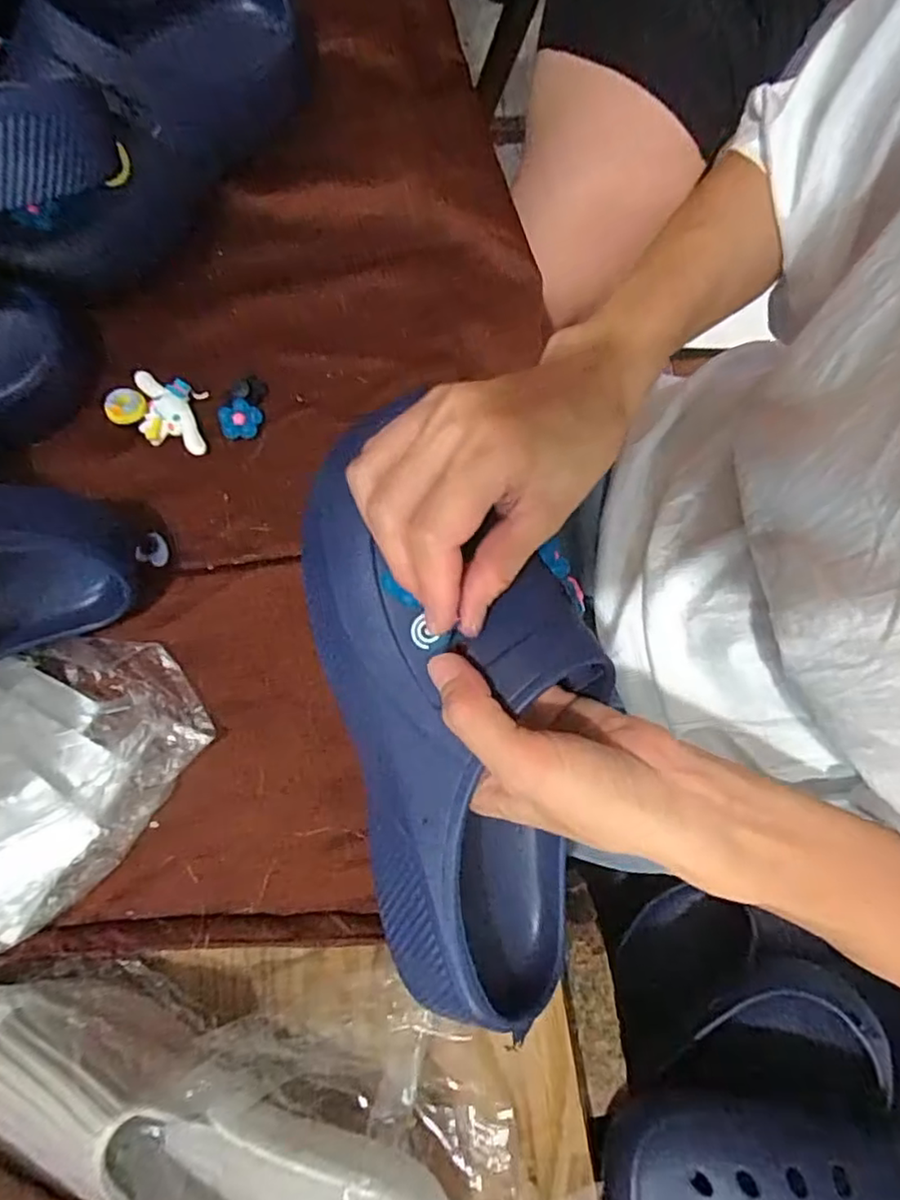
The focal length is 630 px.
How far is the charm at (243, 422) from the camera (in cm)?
38.5
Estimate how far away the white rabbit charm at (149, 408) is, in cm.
38.4
